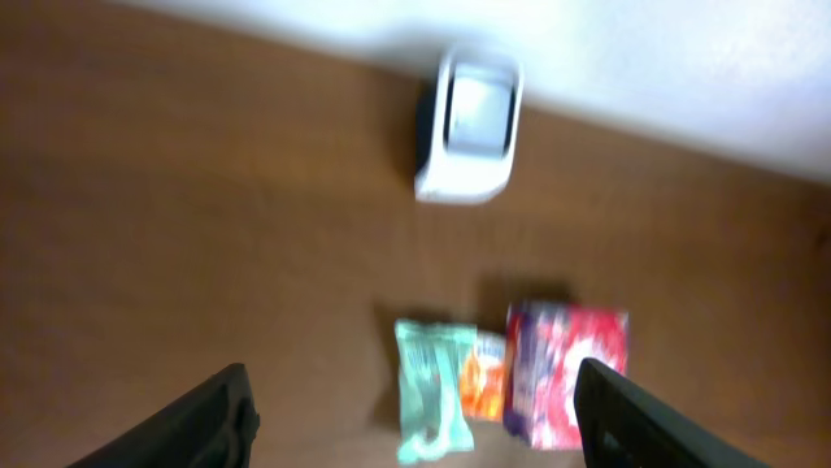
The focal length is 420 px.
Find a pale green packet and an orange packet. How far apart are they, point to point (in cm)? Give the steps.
Pale green packet: pixel (434, 345), depth ≈ 38.1 cm
Orange packet: pixel (483, 369), depth ≈ 38.8 cm
Difference across the image ≈ 5.2 cm
Depth difference = 38.8 − 38.1 = 0.7 cm
Straight-line distance = √(difference across the image² + depth difference²) = √(5.2² + 0.7²) = 5.2 cm
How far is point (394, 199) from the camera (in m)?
0.406
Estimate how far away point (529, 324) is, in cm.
39.4
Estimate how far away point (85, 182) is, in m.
0.314
